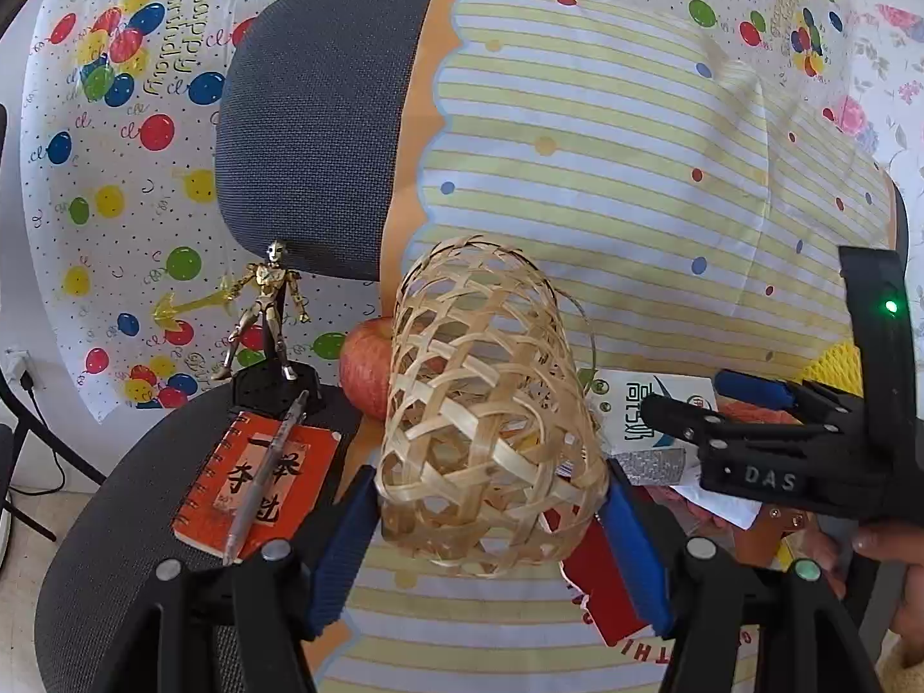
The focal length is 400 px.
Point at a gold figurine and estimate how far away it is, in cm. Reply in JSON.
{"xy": [264, 314], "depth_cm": 24.8}
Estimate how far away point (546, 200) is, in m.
0.24
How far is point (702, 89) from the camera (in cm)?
20.6
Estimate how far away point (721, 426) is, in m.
0.14
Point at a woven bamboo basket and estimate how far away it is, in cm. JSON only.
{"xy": [489, 417], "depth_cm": 9.9}
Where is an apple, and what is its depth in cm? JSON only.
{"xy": [367, 365], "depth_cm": 24.6}
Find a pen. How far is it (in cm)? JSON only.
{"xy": [257, 487], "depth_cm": 18.9}
